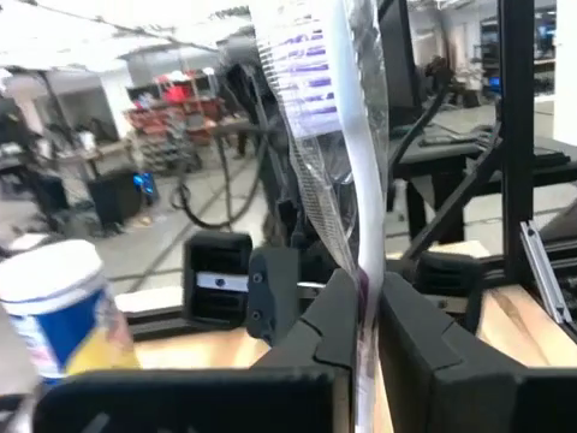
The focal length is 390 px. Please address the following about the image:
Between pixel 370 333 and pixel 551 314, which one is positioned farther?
pixel 551 314

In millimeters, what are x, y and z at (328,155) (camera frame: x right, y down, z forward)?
(11, -16, 104)

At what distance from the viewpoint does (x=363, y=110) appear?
0.319 feet

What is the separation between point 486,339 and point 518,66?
0.43 meters

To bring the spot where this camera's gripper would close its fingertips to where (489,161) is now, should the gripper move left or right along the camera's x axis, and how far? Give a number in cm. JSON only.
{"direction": "right", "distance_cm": 30.1}

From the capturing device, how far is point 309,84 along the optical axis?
101 millimetres

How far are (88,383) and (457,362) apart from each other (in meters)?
0.05

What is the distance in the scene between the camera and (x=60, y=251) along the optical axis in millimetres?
597

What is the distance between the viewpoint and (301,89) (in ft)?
0.34

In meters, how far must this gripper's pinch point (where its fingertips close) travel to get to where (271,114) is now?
0.31

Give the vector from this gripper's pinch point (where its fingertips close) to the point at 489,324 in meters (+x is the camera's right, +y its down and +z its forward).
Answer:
(0.328, 0.167, 0.533)

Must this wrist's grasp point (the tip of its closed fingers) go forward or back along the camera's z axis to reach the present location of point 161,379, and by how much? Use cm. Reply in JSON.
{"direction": "back", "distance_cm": 7.1}

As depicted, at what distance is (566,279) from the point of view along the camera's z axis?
694 mm

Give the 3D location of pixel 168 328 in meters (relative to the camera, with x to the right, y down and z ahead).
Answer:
(-0.238, 0.226, 0.808)

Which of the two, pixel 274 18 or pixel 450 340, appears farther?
pixel 274 18

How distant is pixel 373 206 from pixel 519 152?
1.969ft

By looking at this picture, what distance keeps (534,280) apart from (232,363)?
0.56 metres

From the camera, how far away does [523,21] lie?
52.2 cm

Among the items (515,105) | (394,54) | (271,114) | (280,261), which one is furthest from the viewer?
(394,54)

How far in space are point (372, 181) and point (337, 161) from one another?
0.038 feet

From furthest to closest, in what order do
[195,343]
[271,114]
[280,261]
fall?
[195,343] > [271,114] > [280,261]

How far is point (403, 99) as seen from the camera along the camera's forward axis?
3.437 ft

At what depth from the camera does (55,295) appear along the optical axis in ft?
1.81

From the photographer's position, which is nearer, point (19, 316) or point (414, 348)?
point (414, 348)

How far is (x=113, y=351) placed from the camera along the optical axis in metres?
0.62

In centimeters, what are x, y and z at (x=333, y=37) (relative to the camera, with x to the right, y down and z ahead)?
(1.1, -4.4, 9.5)

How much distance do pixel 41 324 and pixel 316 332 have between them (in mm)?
605
